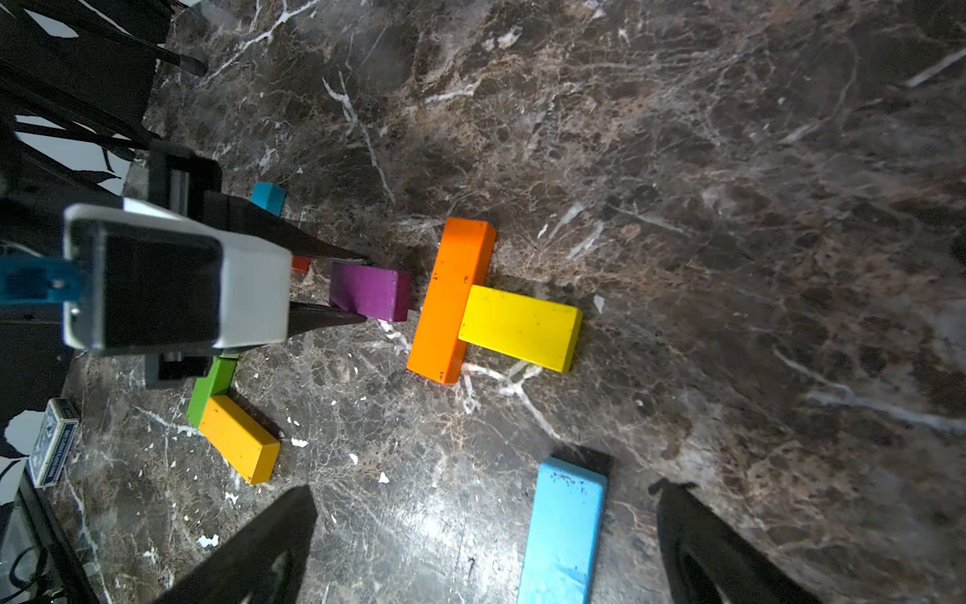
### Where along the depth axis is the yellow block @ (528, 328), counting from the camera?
~17.0 cm

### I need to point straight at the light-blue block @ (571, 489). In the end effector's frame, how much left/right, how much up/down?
right by 4.0 cm, down by 4.4 cm

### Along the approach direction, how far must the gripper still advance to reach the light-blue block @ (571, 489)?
~3.8 cm

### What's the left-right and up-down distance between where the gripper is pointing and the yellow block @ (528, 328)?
right by 2.4 cm, up by 0.4 cm

